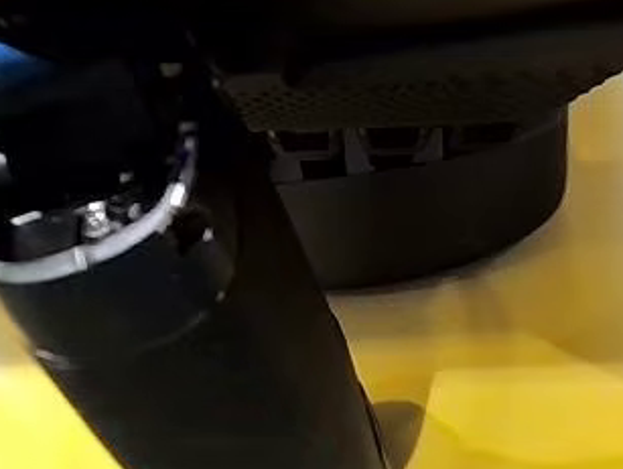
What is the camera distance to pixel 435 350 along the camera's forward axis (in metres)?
0.142

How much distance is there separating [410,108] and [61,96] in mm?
40

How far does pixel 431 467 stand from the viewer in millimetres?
114

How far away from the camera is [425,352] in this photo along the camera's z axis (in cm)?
14.3

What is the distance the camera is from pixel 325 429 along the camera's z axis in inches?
2.71

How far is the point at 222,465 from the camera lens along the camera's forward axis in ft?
0.214

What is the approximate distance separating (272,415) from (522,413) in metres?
0.075

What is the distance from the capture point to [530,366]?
130mm

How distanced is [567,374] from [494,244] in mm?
53

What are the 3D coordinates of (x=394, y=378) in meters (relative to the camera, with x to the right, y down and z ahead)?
(0.019, 0.033, 0.137)

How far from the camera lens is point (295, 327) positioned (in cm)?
6.6

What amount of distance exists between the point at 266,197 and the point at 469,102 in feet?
0.092

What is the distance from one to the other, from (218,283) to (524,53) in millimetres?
36

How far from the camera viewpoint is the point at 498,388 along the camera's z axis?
0.127 meters

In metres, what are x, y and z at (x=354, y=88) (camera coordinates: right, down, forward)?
(0.005, -0.016, 0.068)

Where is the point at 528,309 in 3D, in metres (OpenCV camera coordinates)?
(0.053, 0.018, 0.148)

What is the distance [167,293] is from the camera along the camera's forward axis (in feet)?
0.185

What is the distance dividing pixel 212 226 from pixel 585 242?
140 millimetres
